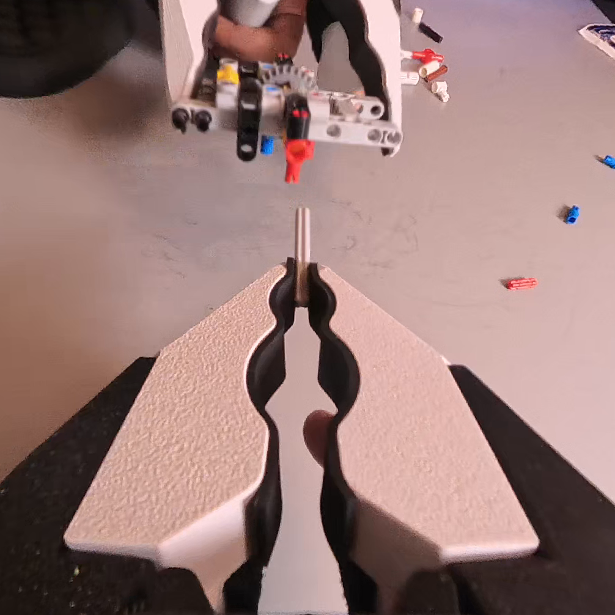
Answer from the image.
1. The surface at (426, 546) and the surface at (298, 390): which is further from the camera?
I'd go with the surface at (298, 390).
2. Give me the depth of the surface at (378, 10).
Around 8.9 inches.
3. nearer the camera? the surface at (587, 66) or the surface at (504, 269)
The nearer one is the surface at (504, 269).
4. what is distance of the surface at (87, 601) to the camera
Close to 2.3 inches.
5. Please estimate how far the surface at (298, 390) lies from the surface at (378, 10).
Estimated: 6.9 inches.
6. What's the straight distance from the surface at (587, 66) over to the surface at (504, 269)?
Around 11.0 inches, point to point.
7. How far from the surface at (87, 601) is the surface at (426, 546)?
approx 1.7 inches
